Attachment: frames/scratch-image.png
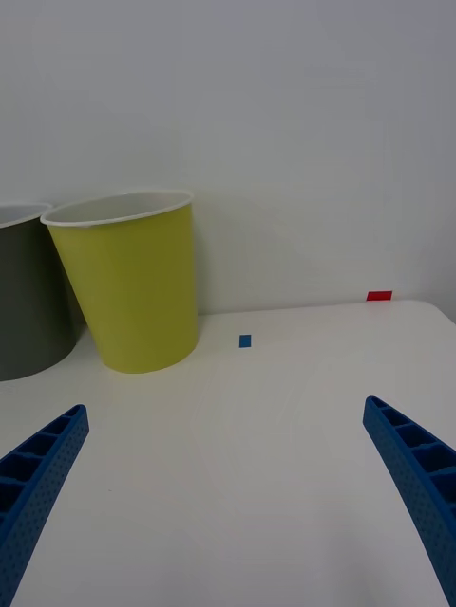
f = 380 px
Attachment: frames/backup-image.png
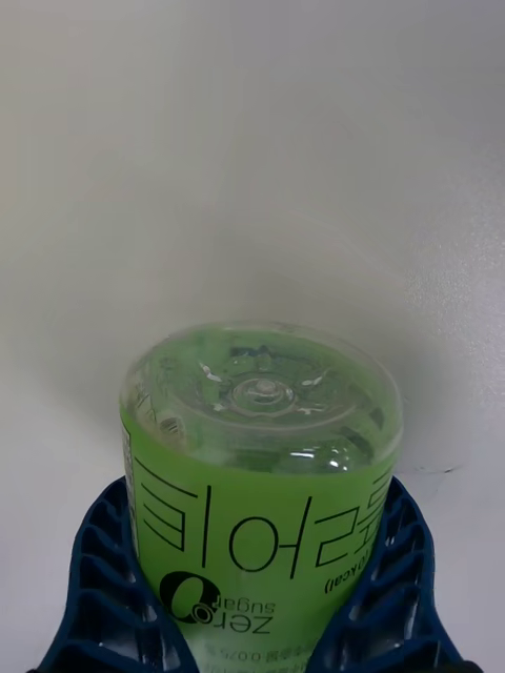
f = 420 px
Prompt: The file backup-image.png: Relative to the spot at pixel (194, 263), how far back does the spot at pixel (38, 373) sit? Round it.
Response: 4 cm

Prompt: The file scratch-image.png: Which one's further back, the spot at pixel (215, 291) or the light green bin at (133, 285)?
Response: the spot at pixel (215, 291)

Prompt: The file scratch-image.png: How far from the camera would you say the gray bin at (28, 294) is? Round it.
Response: 52 cm

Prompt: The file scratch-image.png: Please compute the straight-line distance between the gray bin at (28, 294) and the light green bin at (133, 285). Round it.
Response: 17 cm

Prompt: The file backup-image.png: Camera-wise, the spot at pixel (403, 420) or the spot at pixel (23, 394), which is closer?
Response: the spot at pixel (403, 420)

